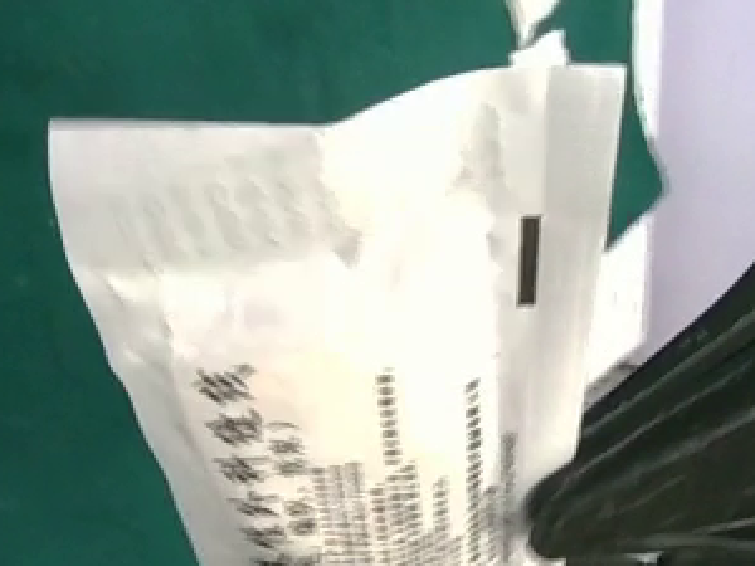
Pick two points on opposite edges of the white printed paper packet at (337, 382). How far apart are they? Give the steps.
Physical span ≈ 6.1 cm
Opposite edges: (117, 374), (579, 392)
Span in pixels = √((579 - 117)² + (392 - 374)²) = 462 px
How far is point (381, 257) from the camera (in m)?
0.108
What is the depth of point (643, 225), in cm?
68.5
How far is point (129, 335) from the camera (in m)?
0.112
